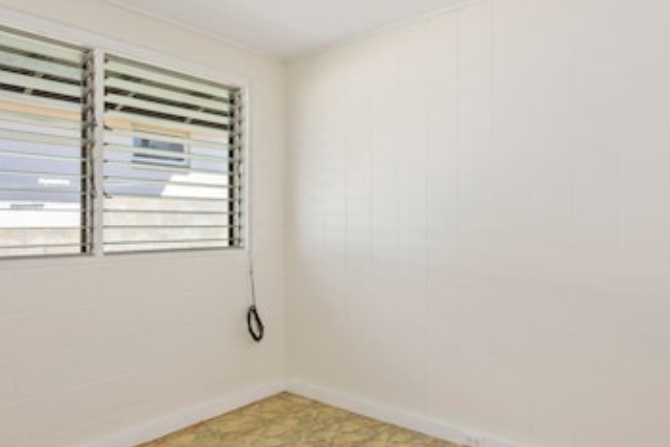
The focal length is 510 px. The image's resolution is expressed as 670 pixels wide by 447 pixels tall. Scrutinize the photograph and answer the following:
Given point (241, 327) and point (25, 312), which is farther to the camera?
point (241, 327)

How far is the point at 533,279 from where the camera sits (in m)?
2.69

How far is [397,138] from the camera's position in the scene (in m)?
3.24

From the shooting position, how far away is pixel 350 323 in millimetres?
3518

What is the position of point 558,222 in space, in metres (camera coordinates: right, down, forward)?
(1.14, -0.01, 2.60)

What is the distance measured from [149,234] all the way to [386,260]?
1.50m

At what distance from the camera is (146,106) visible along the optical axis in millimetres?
3105

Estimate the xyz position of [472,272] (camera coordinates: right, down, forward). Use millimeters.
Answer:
(788, 279, 2922)

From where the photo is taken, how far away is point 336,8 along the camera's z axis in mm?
2980

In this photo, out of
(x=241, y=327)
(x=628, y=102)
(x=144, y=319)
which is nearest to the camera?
(x=628, y=102)

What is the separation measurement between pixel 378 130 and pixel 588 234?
144 cm

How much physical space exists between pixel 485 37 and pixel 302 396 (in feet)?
8.91

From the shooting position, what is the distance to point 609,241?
2.44m

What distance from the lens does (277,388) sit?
3.84 metres

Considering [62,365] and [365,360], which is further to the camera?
[365,360]

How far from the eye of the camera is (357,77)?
11.4 feet

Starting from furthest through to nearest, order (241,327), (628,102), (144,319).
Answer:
(241,327) > (144,319) > (628,102)

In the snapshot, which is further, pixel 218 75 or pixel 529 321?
pixel 218 75

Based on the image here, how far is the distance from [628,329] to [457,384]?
1.00 meters

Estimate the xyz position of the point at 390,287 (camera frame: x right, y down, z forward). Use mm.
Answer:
(359, 415, 3303)

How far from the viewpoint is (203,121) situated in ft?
11.4

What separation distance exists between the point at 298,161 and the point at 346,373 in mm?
1579

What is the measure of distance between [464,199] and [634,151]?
883 millimetres
